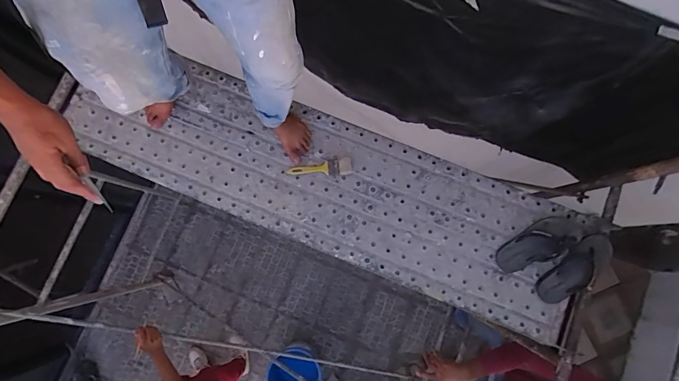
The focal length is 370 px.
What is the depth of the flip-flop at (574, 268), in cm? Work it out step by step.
Edges: (542, 301), (608, 238)
Physical size across the line of sight ~ 27.8 cm
Apparent size = sqrt((608 - 542)**2 + (301 - 238)**2) = 91 px
Depth = focal length * physical size / apparent size = 370 * 27.8 / 91 = 113.0 cm
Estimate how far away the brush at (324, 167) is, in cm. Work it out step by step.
Edges: (285, 171), (352, 166)
Physical size across the line of sight ~ 21.5 cm
Apparent size = sqrt((352 - 285)**2 + (171 - 166)**2) = 67 px
Depth = focal length * physical size / apparent size = 370 * 21.5 / 67 = 118.7 cm
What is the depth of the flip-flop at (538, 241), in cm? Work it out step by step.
Edges: (497, 265), (579, 224)
Physical size across the line of sight ~ 28.6 cm
Apparent size = sqrt((579 - 497)**2 + (265 - 224)**2) = 92 px
Depth = focal length * physical size / apparent size = 370 * 28.6 / 92 = 115.0 cm
